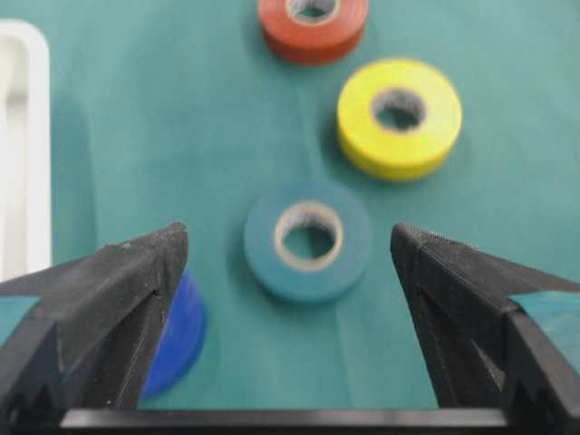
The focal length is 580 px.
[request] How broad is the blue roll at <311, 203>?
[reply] 6.9 centimeters
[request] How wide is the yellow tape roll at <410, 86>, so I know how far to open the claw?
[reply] 7.3 centimeters
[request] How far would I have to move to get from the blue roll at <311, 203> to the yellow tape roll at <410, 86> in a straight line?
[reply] 10.1 centimeters
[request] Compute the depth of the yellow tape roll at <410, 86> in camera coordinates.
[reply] 35.6 centimeters
